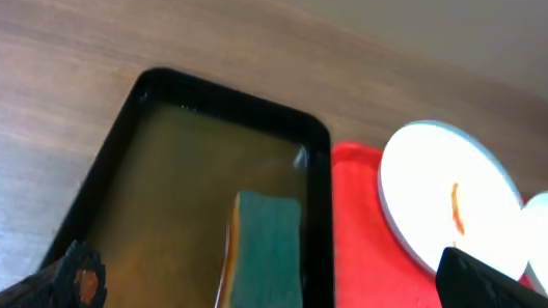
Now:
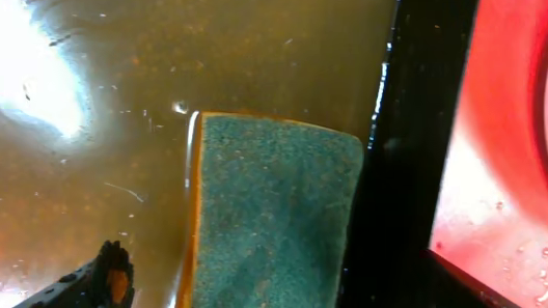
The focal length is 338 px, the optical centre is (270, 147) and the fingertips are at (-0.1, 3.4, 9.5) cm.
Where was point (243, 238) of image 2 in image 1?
[259, 237]
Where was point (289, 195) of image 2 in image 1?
[273, 219]
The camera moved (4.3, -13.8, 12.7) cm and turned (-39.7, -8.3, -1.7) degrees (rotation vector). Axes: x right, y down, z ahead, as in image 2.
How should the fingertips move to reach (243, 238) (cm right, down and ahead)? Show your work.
In image 1: (259, 237)
Lens distortion: small
With the camera's turn undone = (259, 237) rotated by (39.7, 8.3, 1.7) degrees = (312, -9)
Parallax in y = -9 - 238 = -247 px
Pixels from centre = -9 - 147 = -156 px
Depth = (focal length * move down - pixels from centre * move ahead) / parallax = (338 * (-13.8) - (-156) * 12.7) / (-247) = (-4664.4 - (-1981.2)) / (-247) = -2683.2 / (-247) = 10.9 cm
Right of the camera = (x - centre x) * depth / focal length = (243 - 270) * 10.9 / 338 = -0.9 cm
Down from the camera = (y - centre y) * depth / focal length = (238 - 147) * 10.9 / 338 = 2.9 cm
Offset = (right, down, depth) - fingertips = (-0.9, 2.9, 10.9) - (-0.1, 3.4, 9.5) = (-0.8, -0.5, 1.4) cm
Between the fingers? maybe
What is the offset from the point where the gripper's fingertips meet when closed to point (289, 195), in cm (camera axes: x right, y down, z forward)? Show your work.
In image 1: (273, 219)
Lens distortion: small
With the camera's turn undone = (273, 219) rotated by (39.7, 8.3, 1.7) degrees = (329, -30)
Parallax in y = -30 - 195 = -225 px
Pixels from centre = -30 - 147 = -177 px
Depth = (focal length * move down - pixels from centre * move ahead) / parallax = (338 * (-13.8) - (-177) * 12.7) / (-225) = (-4664.4 - (-2247.9)) / (-225) = -2416.5 / (-225) = 10.7 cm
Right of the camera = (x - centre x) * depth / focal length = (289 - 270) * 10.7 / 338 = 0.6 cm
Down from the camera = (y - centre y) * depth / focal length = (195 - 147) * 10.7 / 338 = 1.5 cm
Offset = (right, down, depth) - fingertips = (0.6, 1.5, 10.7) - (-0.1, 3.4, 9.5) = (0.7, -1.9, 1.2) cm
Between the fingers? no
